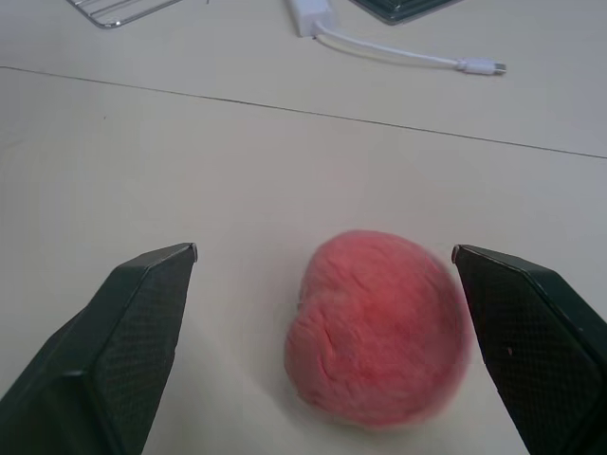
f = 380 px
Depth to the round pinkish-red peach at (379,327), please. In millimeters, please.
Approximately 95 millimeters
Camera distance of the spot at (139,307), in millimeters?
Approximately 66 millimeters
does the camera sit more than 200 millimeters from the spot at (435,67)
Yes
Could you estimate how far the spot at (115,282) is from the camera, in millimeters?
Approximately 69 millimeters
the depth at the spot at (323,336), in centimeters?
Approximately 9.8 centimeters
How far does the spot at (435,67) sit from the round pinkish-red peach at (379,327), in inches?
Approximately 9.6 inches
